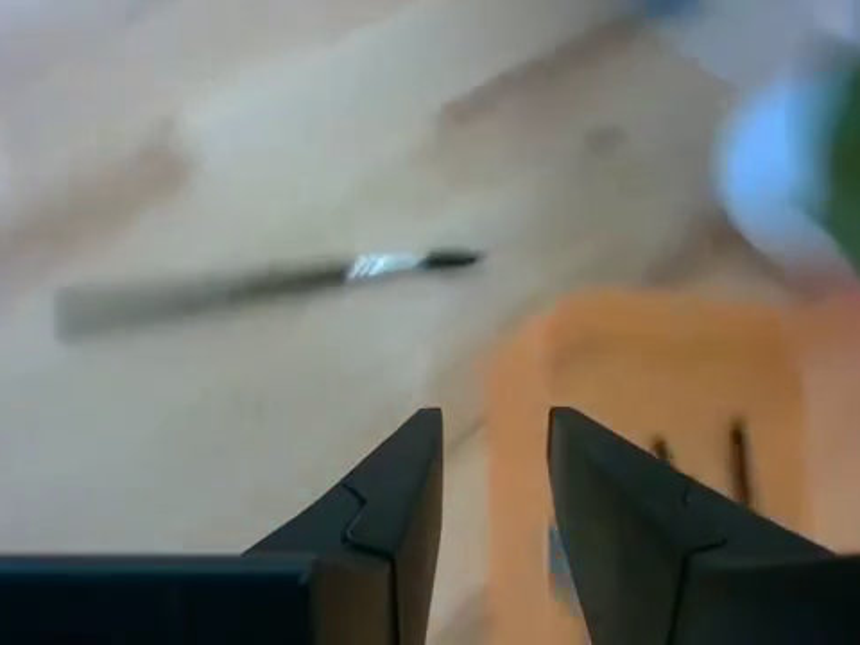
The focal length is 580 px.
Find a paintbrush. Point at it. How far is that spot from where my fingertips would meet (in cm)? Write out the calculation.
Where the fingertips would meet: at (499, 429), depth ≈ 11.0 cm
Paintbrush: at (95, 310), depth ≈ 21.3 cm
Ahead = object depth - fingertip depth = 21.3 - 11.0 = 10.3 cm
Right of the fingertips ≈ -14.0 cm
Down from the fingertips ≈ -2.5 cm
Distance = √(ahead² + right² + down²) = √(10.3² + (-14.0)² + (-2.5)²) = 17.6 cm
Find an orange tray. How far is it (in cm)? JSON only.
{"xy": [832, 375], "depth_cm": 28.9}
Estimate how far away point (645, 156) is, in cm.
27.6
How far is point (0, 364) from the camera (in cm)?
20.4
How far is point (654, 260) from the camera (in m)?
0.270
